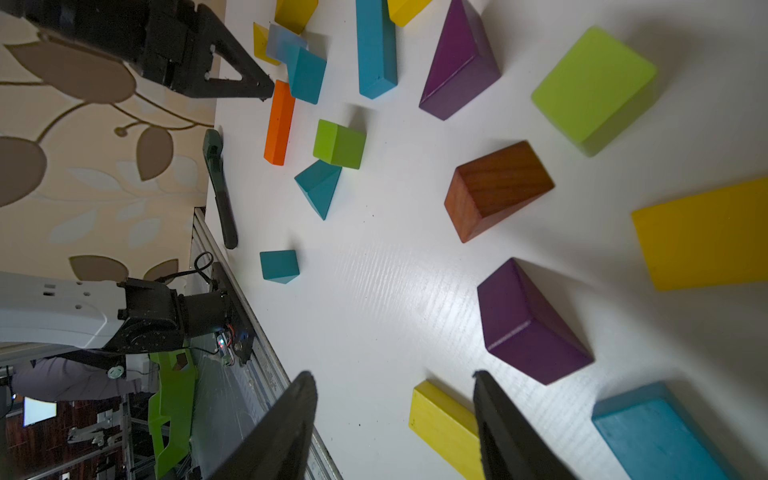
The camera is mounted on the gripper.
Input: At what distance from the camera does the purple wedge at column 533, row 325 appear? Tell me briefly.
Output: Looking through the camera, the purple wedge at column 533, row 325 is about 0.116 metres away.
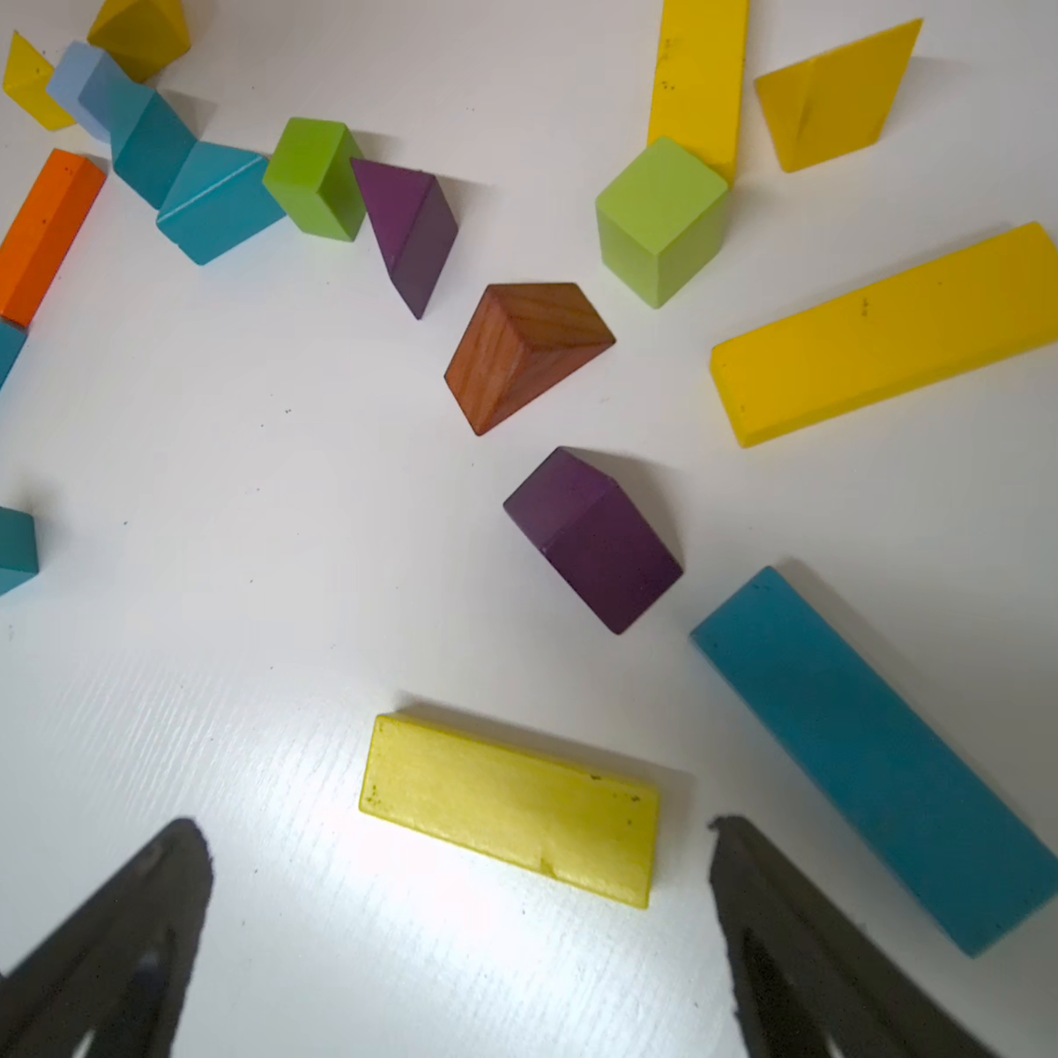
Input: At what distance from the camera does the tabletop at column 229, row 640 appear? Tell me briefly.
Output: Looking through the camera, the tabletop at column 229, row 640 is about 0.232 metres away.
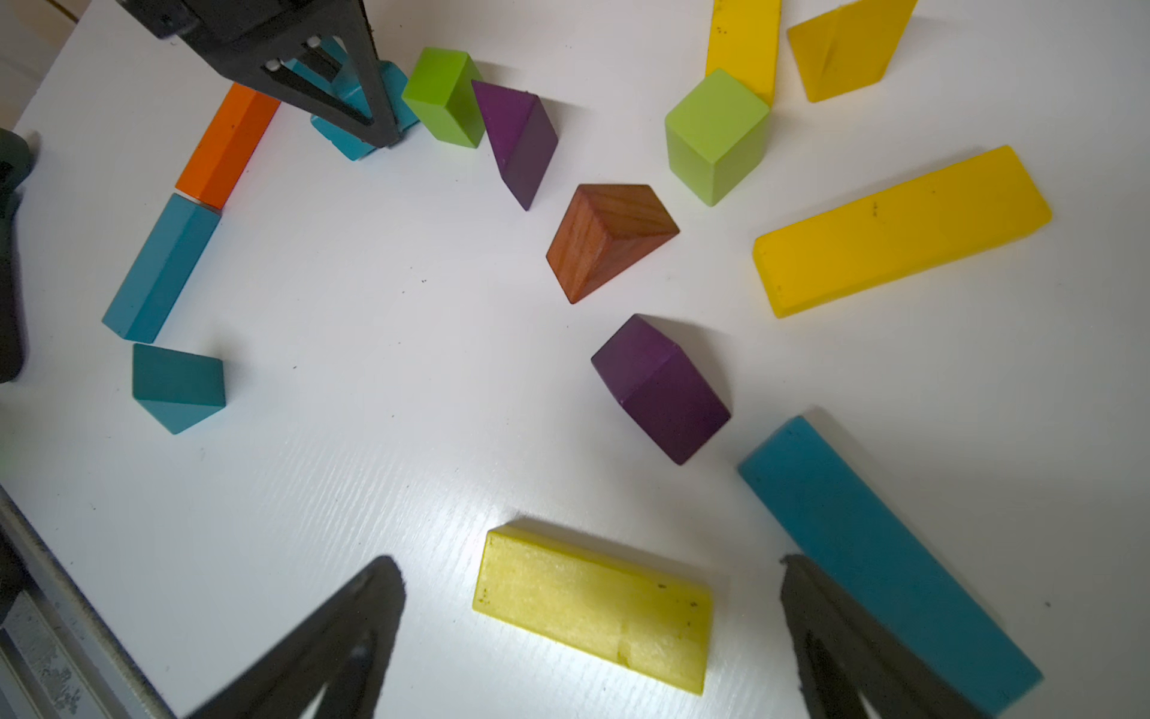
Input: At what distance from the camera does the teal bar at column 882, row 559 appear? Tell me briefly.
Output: Looking through the camera, the teal bar at column 882, row 559 is about 0.131 metres away.
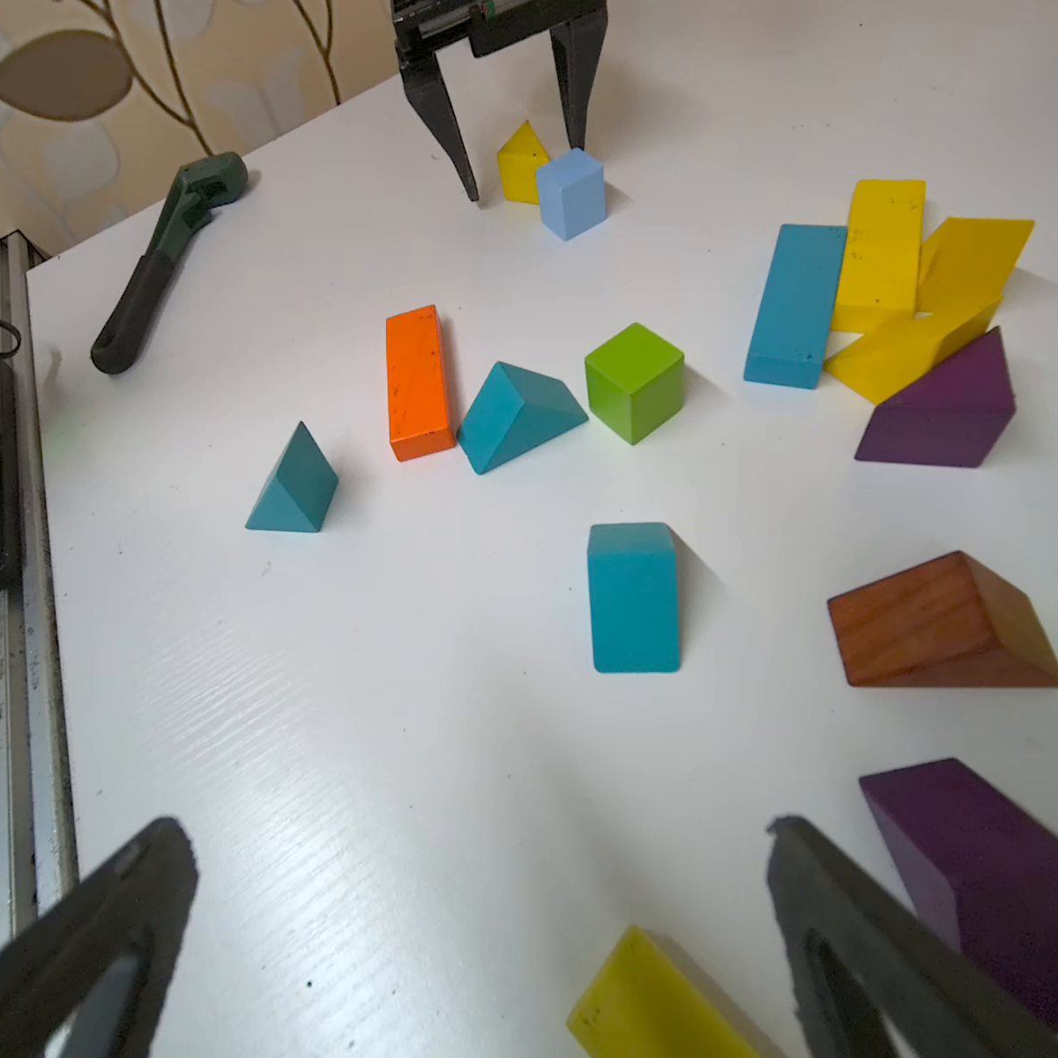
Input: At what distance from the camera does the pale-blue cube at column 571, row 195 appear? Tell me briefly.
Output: Looking through the camera, the pale-blue cube at column 571, row 195 is about 0.338 metres away.
